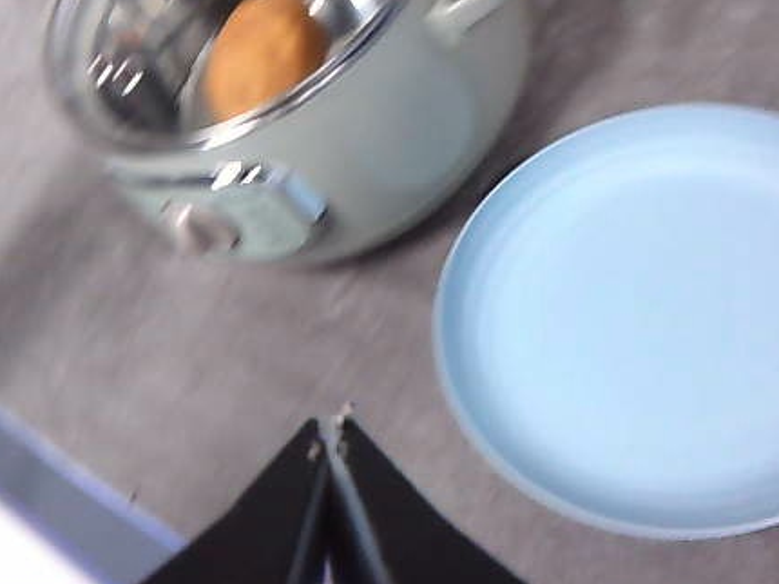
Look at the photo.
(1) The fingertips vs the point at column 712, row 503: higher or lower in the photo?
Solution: higher
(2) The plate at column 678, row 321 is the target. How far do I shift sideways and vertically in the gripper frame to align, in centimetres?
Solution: 15.6 cm to the right, 7.6 cm down
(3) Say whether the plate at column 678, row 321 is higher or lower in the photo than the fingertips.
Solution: higher
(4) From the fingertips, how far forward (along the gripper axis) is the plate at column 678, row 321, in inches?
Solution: 8.6 in
